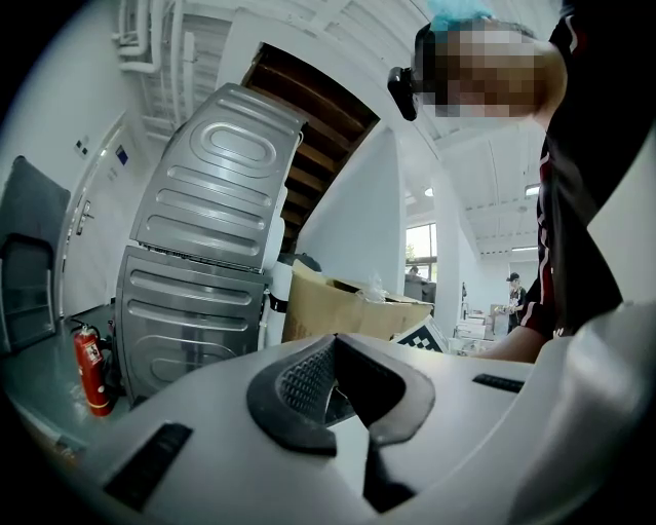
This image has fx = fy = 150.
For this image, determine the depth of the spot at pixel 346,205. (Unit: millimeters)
1563

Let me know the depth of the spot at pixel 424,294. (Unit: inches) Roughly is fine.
65

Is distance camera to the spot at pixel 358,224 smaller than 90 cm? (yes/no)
No.

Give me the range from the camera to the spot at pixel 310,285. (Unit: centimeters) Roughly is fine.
63

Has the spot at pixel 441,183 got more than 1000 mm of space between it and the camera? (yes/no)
Yes.

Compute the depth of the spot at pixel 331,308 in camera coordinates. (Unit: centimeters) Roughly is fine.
51

